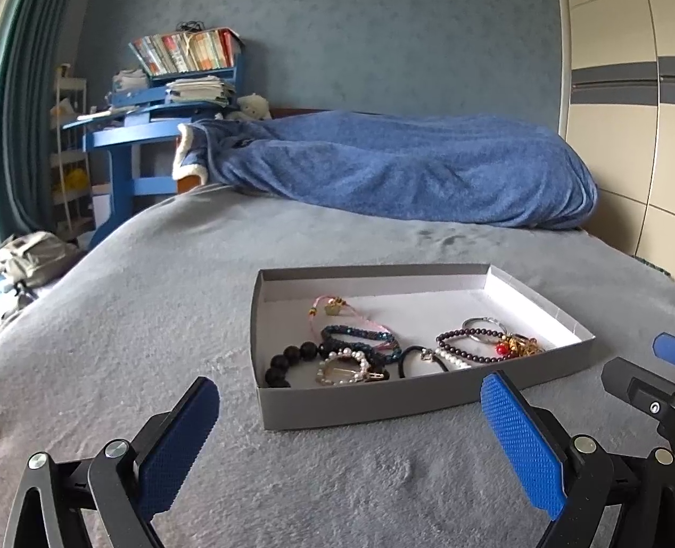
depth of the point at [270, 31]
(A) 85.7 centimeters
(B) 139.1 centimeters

B

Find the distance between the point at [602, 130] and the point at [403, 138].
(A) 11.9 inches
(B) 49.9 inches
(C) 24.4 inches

B

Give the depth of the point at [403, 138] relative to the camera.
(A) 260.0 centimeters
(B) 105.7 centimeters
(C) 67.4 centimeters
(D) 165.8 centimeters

B

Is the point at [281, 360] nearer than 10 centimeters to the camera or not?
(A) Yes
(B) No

B

